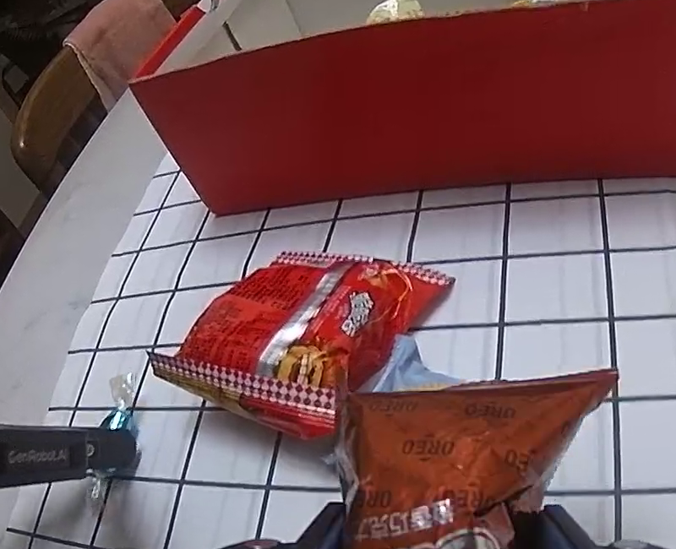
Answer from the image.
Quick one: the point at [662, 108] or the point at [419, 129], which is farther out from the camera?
The point at [419, 129] is further.
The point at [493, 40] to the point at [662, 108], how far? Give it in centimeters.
I get 8.1 centimetres.
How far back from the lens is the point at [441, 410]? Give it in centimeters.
It's roughly 12.6 centimetres from the lens.
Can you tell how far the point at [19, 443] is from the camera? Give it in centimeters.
Estimated at 17.3 centimetres.
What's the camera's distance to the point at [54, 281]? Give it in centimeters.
It's roughly 42.6 centimetres from the lens.
